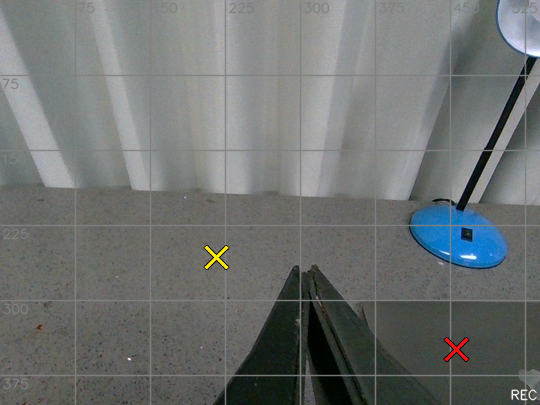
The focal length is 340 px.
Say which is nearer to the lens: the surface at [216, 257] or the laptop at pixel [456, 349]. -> Of the surface at [216, 257] and the laptop at pixel [456, 349], nearest the camera position is the laptop at pixel [456, 349].
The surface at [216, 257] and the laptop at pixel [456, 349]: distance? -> The 3D distance between the surface at [216, 257] and the laptop at pixel [456, 349] comes to 30.1 centimetres.
